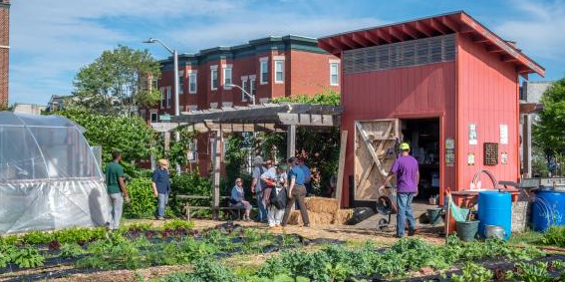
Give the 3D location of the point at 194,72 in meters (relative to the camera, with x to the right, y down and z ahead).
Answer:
(-6.95, -5.45, 51.46)

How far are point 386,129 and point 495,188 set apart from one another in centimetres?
311

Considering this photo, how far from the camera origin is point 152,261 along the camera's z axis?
387 inches

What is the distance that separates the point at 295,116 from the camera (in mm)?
16981

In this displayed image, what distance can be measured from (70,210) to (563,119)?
28274 millimetres

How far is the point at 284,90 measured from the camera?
145ft

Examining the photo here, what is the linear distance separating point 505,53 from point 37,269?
12224 millimetres

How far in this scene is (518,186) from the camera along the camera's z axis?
14.7 metres

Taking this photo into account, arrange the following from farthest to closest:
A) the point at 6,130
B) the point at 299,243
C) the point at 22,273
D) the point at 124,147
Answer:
the point at 124,147, the point at 6,130, the point at 299,243, the point at 22,273

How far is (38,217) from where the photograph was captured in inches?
583

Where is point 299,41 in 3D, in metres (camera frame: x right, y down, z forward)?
(1.14, -6.70, 43.60)

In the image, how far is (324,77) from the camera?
148 feet

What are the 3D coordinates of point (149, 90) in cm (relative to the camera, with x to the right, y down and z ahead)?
(-1034, -396, 5067)

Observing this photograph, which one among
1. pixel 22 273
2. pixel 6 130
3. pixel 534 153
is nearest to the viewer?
pixel 22 273

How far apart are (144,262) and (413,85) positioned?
30.2 feet

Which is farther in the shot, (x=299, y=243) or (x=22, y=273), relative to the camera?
(x=299, y=243)

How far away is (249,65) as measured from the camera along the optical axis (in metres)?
46.8

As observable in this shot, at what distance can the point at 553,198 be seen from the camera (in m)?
13.9

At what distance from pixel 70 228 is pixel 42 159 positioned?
195 cm

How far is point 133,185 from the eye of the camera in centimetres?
1873

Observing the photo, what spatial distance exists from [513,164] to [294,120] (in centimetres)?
591

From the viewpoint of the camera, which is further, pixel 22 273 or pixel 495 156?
pixel 495 156

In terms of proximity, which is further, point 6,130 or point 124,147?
point 124,147
